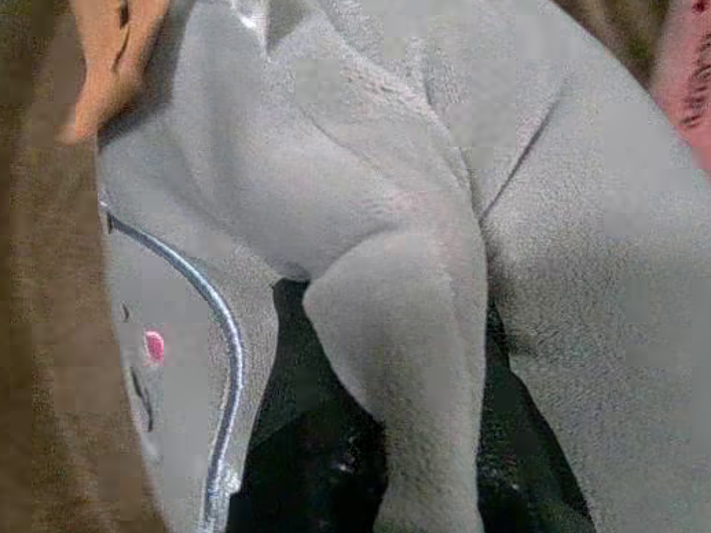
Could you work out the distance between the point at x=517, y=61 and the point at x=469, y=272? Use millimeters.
approx 57 mm

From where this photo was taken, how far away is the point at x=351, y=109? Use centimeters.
Close to 8.1 cm.

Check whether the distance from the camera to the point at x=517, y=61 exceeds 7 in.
No.

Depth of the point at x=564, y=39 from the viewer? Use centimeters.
About 10.9 cm.

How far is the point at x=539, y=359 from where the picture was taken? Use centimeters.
9.2 cm, roughly.

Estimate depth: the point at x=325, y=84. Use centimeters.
It's about 8.4 cm away.

